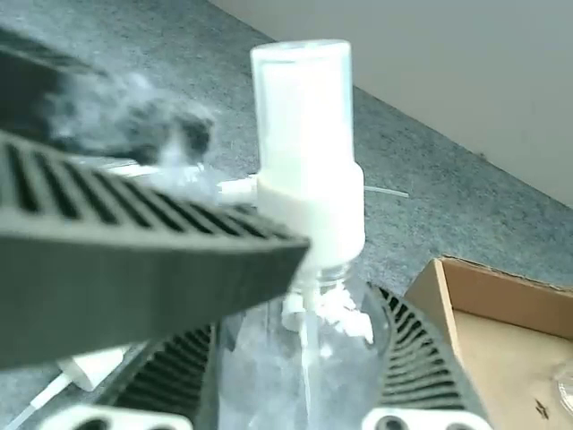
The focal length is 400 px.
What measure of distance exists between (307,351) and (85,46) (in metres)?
0.374

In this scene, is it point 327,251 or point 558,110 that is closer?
point 327,251

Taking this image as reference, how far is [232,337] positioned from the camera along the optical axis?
0.095m

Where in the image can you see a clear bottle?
(295,394)

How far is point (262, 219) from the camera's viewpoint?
7.9cm

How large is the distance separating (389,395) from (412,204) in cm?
27.3

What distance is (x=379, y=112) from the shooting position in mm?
435

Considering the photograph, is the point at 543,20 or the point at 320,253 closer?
the point at 320,253

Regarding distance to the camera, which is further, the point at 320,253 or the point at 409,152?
the point at 409,152

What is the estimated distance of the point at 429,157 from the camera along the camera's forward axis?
0.400 meters

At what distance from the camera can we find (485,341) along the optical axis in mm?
258

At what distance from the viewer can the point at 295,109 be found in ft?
0.229

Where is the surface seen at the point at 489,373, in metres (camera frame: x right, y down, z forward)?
(0.115, 0.094, 0.242)

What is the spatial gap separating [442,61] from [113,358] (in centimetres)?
38.7

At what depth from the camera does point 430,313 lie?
0.225 m

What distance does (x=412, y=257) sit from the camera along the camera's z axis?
0.295 meters

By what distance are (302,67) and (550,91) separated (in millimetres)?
393

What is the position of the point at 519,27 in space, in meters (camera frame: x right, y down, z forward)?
(0.197, -0.167, 0.359)
